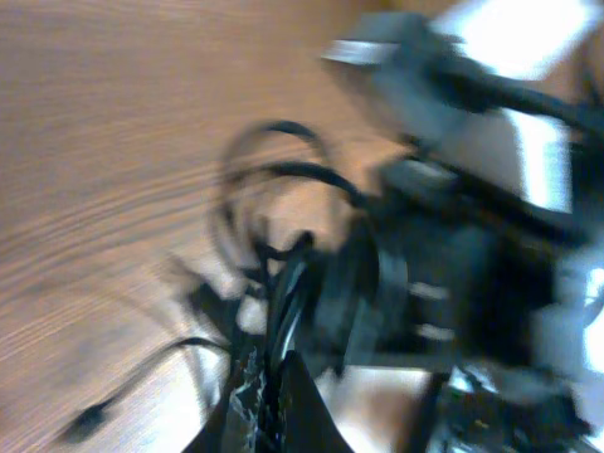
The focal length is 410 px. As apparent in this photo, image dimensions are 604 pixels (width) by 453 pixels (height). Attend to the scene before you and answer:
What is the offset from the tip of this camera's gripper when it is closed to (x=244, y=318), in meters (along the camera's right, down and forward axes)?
(-0.039, 0.039, 0.224)

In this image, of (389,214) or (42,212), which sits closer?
(389,214)

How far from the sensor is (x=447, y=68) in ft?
0.41

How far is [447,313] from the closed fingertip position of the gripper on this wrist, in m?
0.08

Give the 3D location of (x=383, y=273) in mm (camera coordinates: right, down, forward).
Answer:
(29, 17, 148)

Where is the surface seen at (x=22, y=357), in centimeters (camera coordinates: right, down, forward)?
(-14.2, 6.7, 19.8)

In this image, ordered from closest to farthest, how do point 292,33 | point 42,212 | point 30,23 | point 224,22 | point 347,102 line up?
point 42,212, point 30,23, point 224,22, point 292,33, point 347,102

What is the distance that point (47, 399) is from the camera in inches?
7.93

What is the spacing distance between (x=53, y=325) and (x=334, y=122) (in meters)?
0.39

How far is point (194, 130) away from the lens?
12.99 inches

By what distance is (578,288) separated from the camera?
13.0 centimetres

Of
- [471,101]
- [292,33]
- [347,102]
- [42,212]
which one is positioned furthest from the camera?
[347,102]

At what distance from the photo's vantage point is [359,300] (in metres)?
0.15

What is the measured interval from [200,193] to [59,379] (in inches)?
6.31

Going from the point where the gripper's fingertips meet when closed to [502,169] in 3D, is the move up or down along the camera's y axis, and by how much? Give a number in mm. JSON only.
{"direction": "up", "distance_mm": 52}

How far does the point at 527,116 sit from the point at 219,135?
0.27 metres

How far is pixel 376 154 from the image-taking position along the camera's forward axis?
1.927 ft

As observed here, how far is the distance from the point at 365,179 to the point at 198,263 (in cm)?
30.2

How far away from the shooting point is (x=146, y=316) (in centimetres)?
25.6

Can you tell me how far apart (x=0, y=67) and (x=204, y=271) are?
17.8cm

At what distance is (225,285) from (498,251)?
0.22 metres

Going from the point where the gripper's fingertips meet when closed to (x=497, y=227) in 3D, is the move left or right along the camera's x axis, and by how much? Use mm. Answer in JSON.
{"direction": "right", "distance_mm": 70}

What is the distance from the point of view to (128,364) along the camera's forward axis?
23.9 centimetres

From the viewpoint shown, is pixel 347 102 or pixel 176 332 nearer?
pixel 176 332

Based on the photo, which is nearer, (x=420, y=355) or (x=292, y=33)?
(x=420, y=355)

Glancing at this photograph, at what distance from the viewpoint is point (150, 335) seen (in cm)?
25.4

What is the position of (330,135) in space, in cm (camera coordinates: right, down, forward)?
(3.4, -11.1, 49.9)
